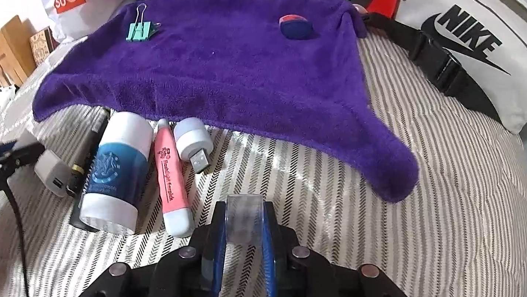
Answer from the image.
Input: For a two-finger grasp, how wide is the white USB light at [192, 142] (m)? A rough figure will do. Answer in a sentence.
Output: Measured across, the white USB light at [192, 142] comes to 0.02 meters.
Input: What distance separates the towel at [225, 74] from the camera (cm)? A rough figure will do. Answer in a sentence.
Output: Seen from the camera, the towel at [225, 74] lies at a depth of 20 centimeters.
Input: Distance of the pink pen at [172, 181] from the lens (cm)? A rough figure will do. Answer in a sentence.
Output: From the lens, the pink pen at [172, 181] is about 13 centimeters away.
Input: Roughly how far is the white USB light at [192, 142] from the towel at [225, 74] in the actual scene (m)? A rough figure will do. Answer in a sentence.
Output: The white USB light at [192, 142] and the towel at [225, 74] sit about 0.09 meters from each other.
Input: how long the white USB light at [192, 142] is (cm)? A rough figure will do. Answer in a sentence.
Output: Judging from the image, the white USB light at [192, 142] is about 3 centimeters long.
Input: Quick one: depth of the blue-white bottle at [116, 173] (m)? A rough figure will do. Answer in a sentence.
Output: In this image, the depth of the blue-white bottle at [116, 173] is roughly 0.11 meters.
